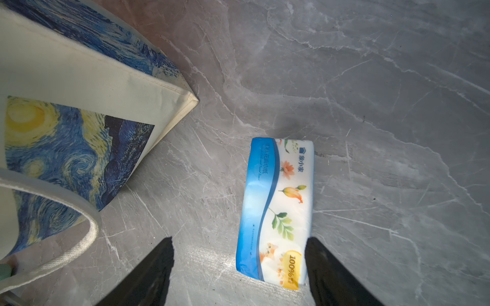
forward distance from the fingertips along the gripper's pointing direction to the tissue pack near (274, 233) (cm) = 5.2
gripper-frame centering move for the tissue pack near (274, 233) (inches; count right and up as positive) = (+1.3, -2.1)
